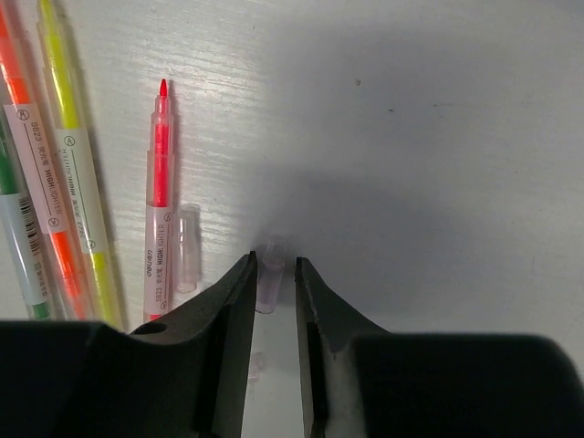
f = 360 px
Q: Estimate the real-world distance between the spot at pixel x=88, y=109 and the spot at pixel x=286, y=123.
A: 2.9 inches.
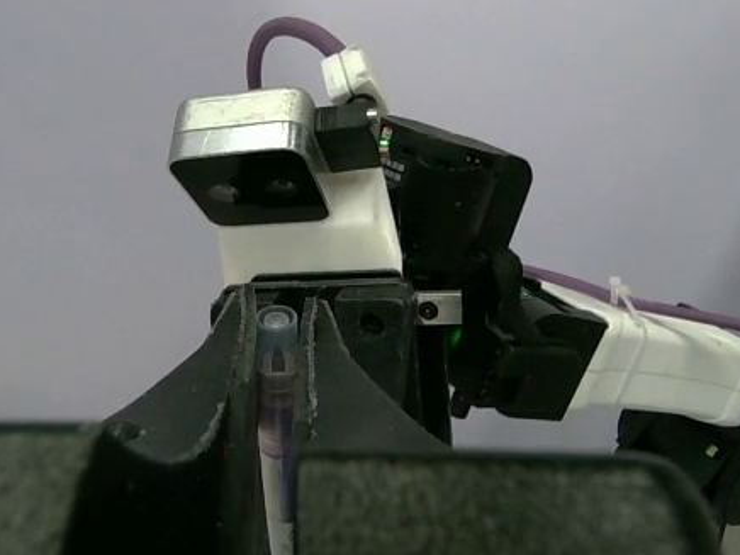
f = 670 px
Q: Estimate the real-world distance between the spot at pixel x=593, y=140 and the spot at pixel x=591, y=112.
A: 1.1 inches.
